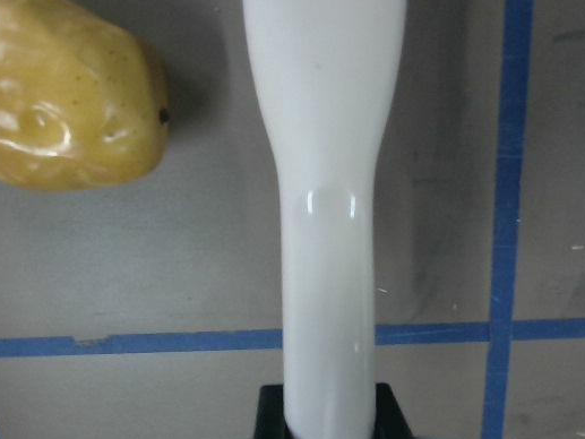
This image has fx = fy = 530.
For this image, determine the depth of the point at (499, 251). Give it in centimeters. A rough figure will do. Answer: 22 centimeters
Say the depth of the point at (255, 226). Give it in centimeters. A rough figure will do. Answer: 22 centimeters
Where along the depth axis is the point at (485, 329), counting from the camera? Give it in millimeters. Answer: 228 millimeters
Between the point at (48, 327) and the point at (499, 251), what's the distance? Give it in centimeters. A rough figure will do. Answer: 20 centimeters
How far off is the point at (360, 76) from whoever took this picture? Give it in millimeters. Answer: 120 millimeters
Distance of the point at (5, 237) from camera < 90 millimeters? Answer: No
